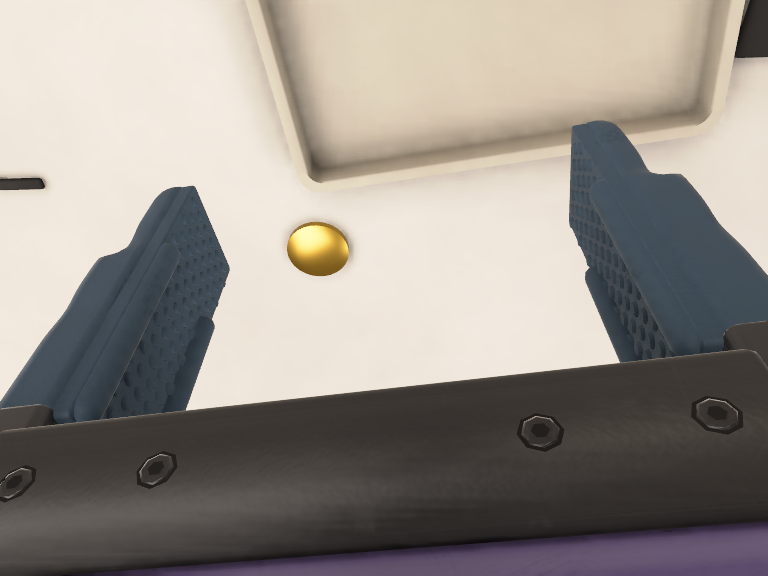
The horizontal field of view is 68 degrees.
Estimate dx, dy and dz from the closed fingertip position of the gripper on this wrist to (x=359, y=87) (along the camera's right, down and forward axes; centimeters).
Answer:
(-1.5, -9.5, 18.5)

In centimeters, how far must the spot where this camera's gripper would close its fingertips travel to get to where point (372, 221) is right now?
24.8

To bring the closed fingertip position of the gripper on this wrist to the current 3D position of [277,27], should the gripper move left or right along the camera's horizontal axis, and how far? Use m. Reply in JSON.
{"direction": "left", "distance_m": 0.059}

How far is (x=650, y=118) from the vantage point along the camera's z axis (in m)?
0.34

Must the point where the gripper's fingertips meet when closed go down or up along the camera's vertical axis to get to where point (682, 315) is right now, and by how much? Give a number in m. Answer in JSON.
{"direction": "down", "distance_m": 0.026}

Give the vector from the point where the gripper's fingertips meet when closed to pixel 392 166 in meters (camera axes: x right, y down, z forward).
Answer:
(0.005, -0.052, 0.199)

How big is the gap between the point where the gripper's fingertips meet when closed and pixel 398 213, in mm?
245

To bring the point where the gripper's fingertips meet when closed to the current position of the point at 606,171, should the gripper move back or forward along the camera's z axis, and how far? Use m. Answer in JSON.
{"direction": "back", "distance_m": 0.034}

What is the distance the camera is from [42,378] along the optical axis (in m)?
0.10

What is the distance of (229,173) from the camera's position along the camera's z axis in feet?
1.24

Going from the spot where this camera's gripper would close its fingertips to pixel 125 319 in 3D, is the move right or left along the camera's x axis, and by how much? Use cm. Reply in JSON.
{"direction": "left", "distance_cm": 4.9}

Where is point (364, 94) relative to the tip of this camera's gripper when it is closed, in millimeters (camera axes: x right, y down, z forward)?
(-12, -92, 188)

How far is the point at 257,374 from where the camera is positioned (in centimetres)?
49.6

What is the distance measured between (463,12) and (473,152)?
77 millimetres

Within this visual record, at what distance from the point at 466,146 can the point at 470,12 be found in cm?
7.6

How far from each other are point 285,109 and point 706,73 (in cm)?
23.6

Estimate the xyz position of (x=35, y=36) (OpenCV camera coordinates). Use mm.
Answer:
(-198, -143, 326)

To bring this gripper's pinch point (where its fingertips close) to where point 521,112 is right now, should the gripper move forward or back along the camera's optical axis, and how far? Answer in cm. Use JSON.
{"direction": "forward", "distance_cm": 19.3}

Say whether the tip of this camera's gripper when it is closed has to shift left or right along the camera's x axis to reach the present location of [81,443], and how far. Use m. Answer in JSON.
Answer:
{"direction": "left", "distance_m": 0.038}

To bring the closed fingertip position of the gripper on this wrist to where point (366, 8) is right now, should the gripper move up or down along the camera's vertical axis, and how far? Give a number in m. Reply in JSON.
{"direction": "up", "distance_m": 0.129}
